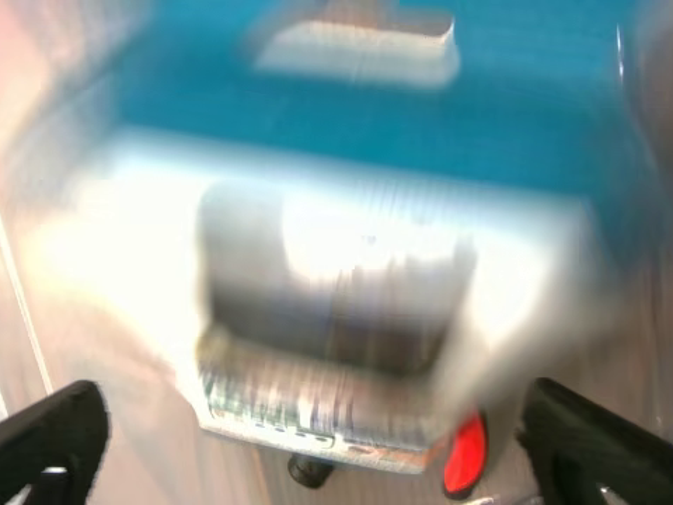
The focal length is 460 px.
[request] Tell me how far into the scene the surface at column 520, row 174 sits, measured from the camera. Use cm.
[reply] ~16.5cm.
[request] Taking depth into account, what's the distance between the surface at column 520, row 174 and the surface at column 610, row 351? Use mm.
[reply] ~73mm.
